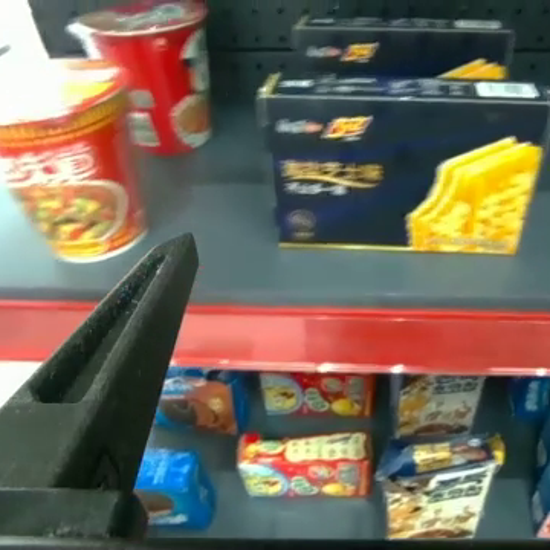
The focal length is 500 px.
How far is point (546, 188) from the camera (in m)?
0.36
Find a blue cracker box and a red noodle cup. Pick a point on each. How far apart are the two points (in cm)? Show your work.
Blue cracker box: pixel (407, 155), depth ≈ 26.4 cm
Red noodle cup: pixel (54, 132), depth ≈ 24.4 cm
Offset across the image ≈ 17.7 cm
Depth offset = 26.4 - 24.4 = 2.0 cm
Total distance = √(offset across the image² + depth offset²) = √(17.7² + 2.0²) = 17.8 cm
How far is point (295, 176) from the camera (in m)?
0.28
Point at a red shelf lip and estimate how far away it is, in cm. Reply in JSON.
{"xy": [237, 336], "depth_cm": 27.5}
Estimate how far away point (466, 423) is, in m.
0.61
